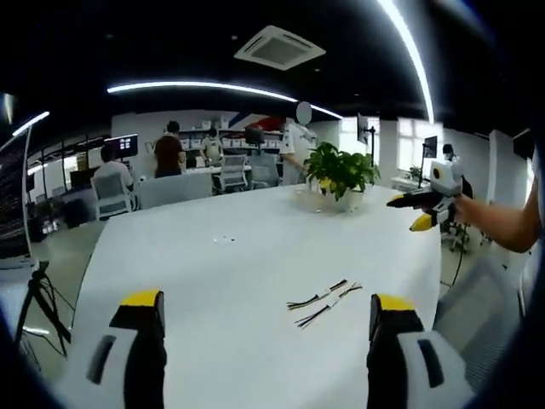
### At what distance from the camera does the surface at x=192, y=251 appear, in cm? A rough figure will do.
48

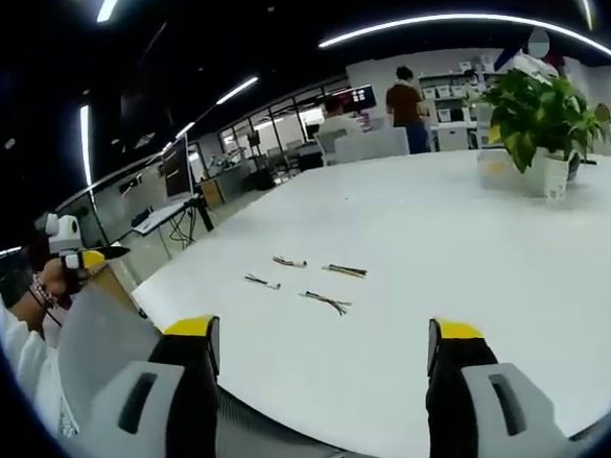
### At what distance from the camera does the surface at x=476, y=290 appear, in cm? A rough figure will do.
21

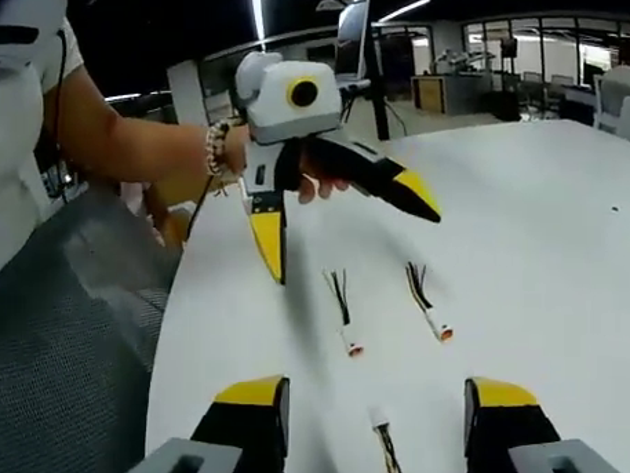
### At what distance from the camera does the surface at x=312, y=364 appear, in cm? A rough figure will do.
20

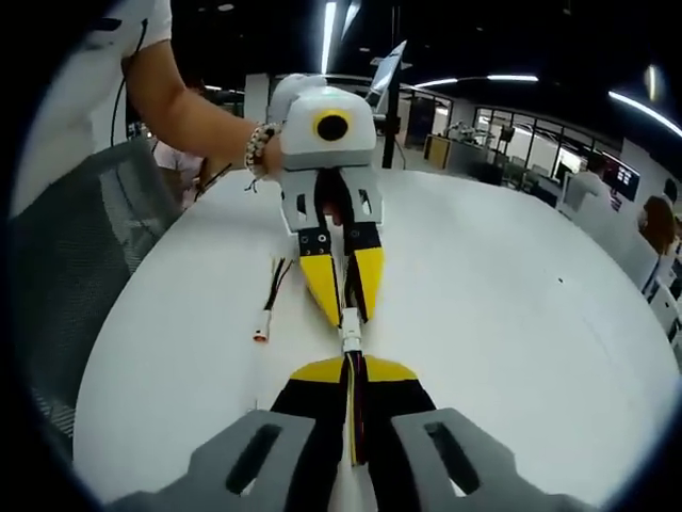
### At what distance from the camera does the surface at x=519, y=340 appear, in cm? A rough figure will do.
15

